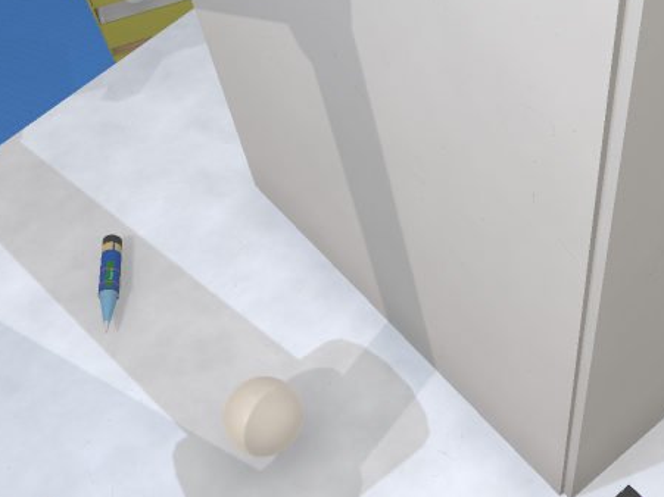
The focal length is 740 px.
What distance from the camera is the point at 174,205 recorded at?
763 millimetres

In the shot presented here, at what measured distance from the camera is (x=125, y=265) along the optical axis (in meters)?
0.716

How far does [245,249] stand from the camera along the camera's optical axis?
70.4 centimetres

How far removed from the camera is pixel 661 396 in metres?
0.475

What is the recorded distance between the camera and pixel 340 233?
601 mm

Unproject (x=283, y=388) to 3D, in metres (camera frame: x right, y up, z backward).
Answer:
(-0.033, -0.099, -0.532)

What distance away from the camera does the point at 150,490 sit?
0.553 metres

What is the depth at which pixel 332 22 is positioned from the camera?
0.414 m

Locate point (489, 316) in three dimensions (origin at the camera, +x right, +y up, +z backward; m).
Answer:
(0.094, -0.041, -0.435)

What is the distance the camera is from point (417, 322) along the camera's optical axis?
55.5 centimetres
